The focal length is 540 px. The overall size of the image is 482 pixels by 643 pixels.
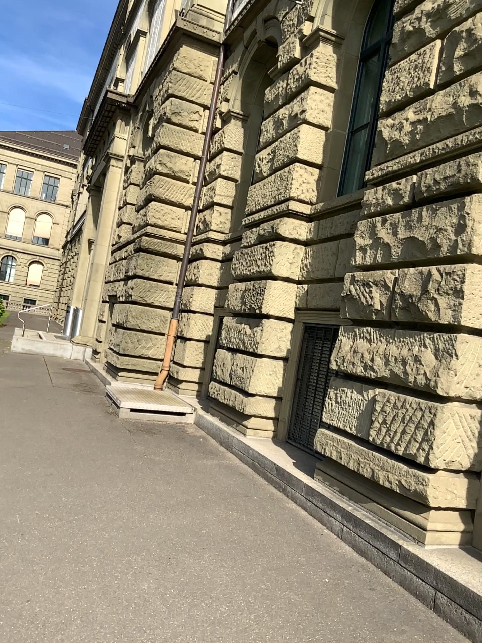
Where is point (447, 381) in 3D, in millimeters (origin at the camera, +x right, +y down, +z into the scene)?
(1470, 478, 3805)

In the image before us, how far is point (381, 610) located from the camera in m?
3.25

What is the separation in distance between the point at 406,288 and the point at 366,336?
609 mm

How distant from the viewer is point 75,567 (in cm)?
319

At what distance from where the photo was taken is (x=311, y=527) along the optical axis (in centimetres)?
450

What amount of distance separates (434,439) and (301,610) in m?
1.51

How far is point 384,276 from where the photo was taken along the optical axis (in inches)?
181

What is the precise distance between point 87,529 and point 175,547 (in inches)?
25.1

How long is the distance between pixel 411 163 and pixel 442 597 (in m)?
3.36

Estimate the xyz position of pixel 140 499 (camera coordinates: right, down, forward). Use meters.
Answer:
(-0.83, 1.55, 4.49)

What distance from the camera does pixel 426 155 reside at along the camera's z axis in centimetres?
448

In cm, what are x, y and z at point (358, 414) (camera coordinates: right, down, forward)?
(103, 86, 462)

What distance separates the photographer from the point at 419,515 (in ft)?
12.8

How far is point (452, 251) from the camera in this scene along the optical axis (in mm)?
3951

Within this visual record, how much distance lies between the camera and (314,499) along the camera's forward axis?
190 inches

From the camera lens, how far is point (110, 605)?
2850 mm
